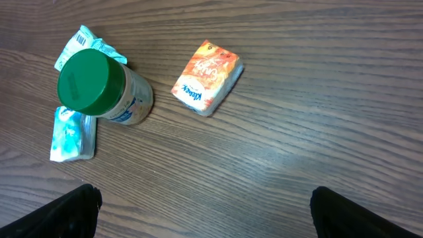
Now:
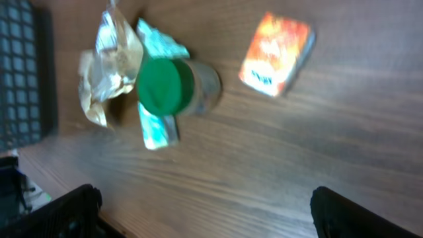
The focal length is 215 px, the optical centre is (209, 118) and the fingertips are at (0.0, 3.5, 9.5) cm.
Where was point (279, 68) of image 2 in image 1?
[208, 86]
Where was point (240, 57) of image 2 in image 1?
[176, 76]
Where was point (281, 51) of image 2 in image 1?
[213, 72]
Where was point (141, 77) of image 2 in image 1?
[68, 64]
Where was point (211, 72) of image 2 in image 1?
[146, 84]
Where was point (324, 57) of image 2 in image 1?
[248, 86]
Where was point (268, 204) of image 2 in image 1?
[181, 234]
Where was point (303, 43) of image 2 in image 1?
[231, 68]
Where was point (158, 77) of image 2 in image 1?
[86, 66]
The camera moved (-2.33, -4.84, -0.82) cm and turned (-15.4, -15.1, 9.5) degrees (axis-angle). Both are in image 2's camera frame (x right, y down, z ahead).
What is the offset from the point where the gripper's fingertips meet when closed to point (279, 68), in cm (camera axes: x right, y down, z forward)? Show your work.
Same point in image 1: (208, 86)
Lens distortion: small
Corrected for the turn = (208, 86) rotated by (15.4, 15.1, -9.5) degrees = (257, 16)
Disparity in y = 16 - 68 = -52 px
Pixels from centre = 16 - 118 = -102 px
Depth = (focal length * move down - pixels from centre * move ahead) / disparity = (215 * (-4.84) - (-102) * (-0.82)) / (-52) = (-1040.6 - 83.64) / (-52) = -1124.24 / (-52) = 21.6 cm
Right of the camera = (x - centre x) * depth / focal length = (279 - 209) * 21.6 / 215 = 7.0 cm
Down from the camera = (y - centre y) * depth / focal length = (68 - 118) * 21.6 / 215 = -5.0 cm
Offset = (right, down, depth) - fingertips = (7.0, -5.0, 21.6) - (0.0, 3.5, 9.5) = (7.0, -8.5, 12.1) cm
If I closed now, would that point be between the fingertips? no
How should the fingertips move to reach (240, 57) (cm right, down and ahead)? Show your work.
Same point in image 1: (176, 76)
Lens distortion: small
Corrected for the turn = (176, 76) rotated by (15.4, 15.1, -9.5) degrees = (221, 14)
Disparity in y = 14 - 57 = -43 px
Pixels from centre = 14 - 118 = -104 px
Depth = (focal length * move down - pixels from centre * move ahead) / disparity = (215 * (-4.84) - (-104) * (-0.82)) / (-43) = (-1040.6 - 85.28) / (-43) = -1125.88 / (-43) = 26.2 cm
Right of the camera = (x - centre x) * depth / focal length = (240 - 209) * 26.2 / 215 = 3.8 cm
Down from the camera = (y - centre y) * depth / focal length = (57 - 118) * 26.2 / 215 = -7.4 cm
Offset = (right, down, depth) - fingertips = (3.8, -7.4, 26.2) - (0.0, 3.5, 9.5) = (3.8, -10.9, 16.7) cm
If I closed now, would that point be between the fingertips? no
